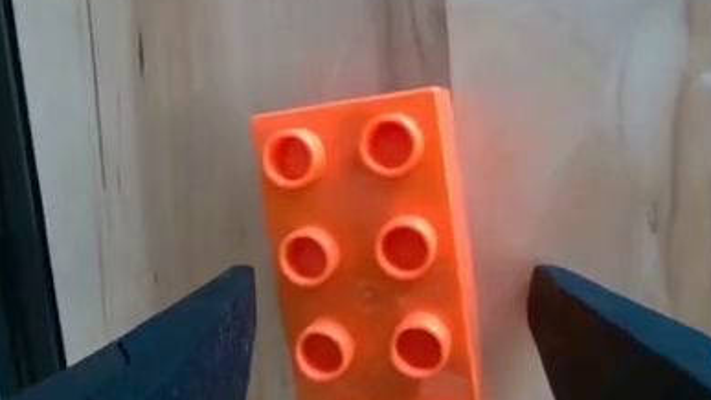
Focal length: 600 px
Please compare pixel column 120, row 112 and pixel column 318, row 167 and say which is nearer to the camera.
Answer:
pixel column 318, row 167
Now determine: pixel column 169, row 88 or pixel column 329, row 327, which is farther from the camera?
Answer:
pixel column 169, row 88
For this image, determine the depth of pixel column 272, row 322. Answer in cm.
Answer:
12.0 centimetres
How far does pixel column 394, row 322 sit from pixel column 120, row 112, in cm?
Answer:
7.0 centimetres
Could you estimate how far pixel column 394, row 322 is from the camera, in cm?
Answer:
9.2 centimetres
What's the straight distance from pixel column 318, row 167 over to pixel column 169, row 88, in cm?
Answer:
4.3 centimetres
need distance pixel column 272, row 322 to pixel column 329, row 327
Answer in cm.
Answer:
3.0 centimetres
